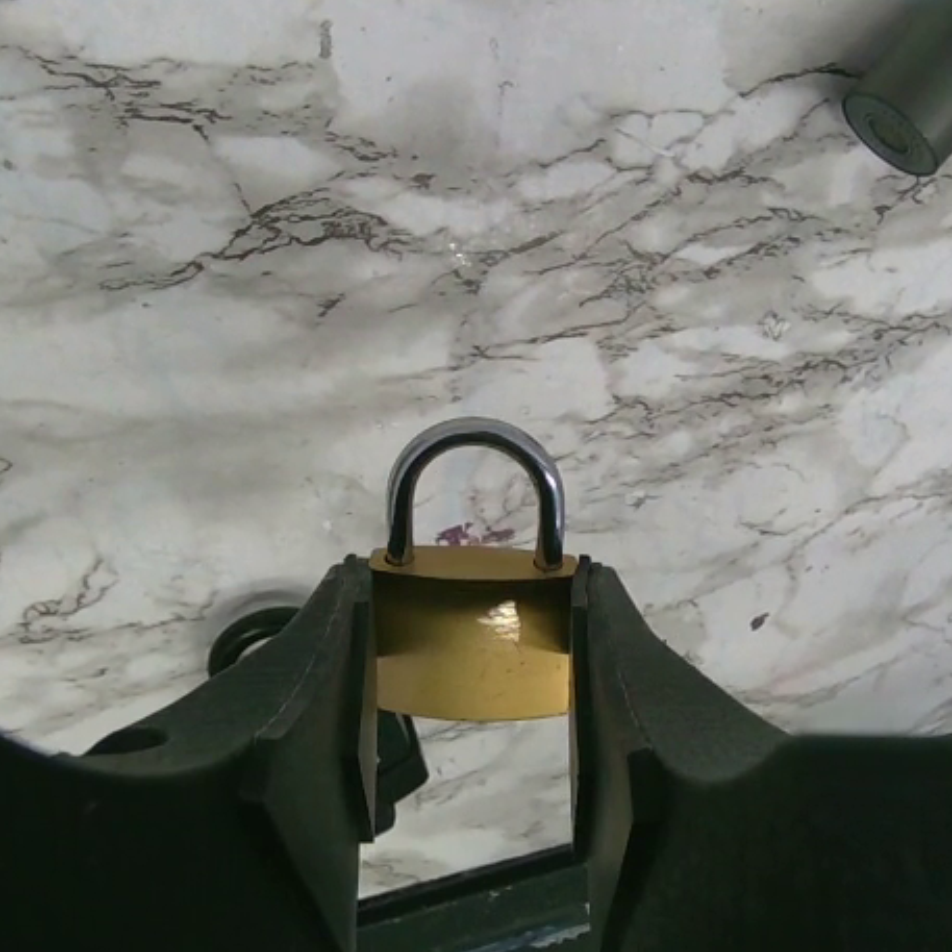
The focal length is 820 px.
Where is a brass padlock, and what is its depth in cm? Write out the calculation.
Location: (467, 617)
Endpoints: (473, 419), (473, 719)
Size in the image = 719 − 419 = 300 px
Real size ≈ 5.5 cm
Depth = focal length × real size ÷ size in the image = 820 × 5.5 ÷ 300 = 15.0 cm
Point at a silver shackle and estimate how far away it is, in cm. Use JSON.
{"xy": [455, 434], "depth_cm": 14.0}
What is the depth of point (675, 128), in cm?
19.6
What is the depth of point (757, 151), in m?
0.207
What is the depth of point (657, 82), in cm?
18.7
